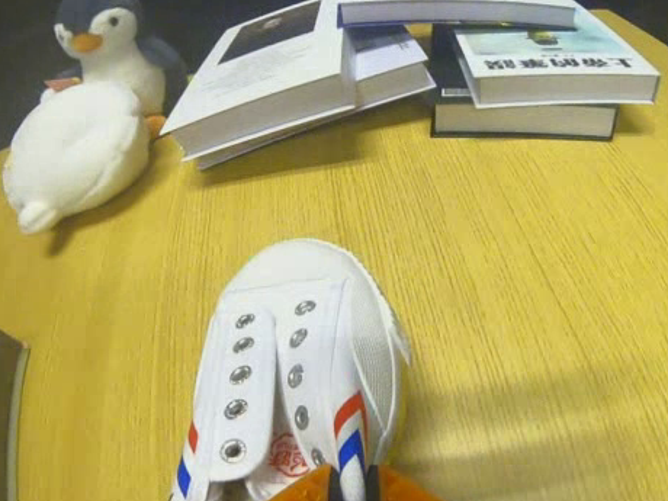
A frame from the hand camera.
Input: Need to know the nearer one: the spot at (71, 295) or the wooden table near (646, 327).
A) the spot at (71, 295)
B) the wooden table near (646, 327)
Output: B)
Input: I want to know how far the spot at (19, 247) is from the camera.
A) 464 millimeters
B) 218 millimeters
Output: A)
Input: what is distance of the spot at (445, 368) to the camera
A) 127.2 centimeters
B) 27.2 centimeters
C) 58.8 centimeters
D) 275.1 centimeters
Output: B)
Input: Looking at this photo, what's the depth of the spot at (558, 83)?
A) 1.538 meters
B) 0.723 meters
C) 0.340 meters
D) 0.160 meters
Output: C)
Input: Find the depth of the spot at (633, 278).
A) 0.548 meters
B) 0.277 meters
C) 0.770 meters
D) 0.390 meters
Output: B)
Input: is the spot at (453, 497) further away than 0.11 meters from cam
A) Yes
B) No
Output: A)
